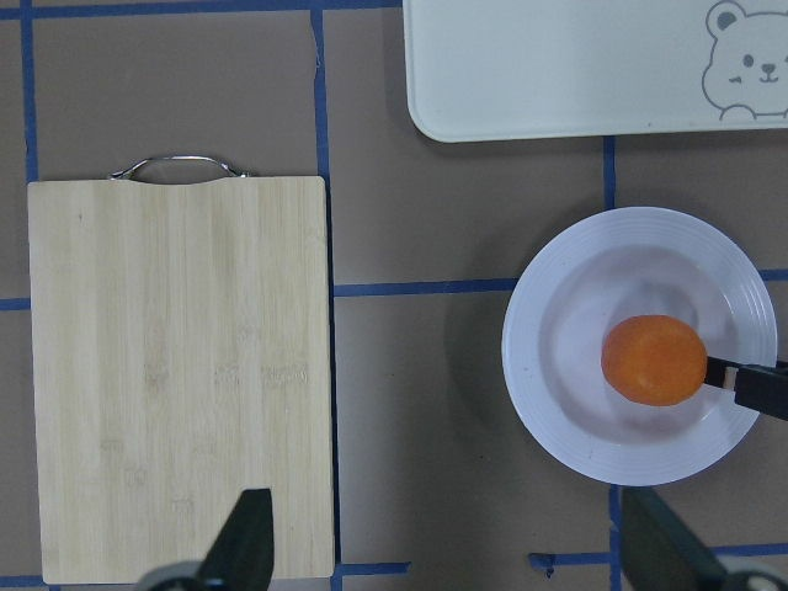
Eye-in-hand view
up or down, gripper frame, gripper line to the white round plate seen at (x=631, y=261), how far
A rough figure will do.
5 centimeters up

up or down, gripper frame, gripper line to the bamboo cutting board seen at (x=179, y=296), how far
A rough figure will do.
2 centimeters up

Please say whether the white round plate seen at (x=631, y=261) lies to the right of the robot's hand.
Yes

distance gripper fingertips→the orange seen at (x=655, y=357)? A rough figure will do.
Approximately 31 centimeters

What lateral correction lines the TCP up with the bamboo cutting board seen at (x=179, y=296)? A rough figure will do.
19 centimeters to the left

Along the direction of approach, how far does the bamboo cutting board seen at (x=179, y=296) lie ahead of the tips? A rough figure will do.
Approximately 31 centimeters

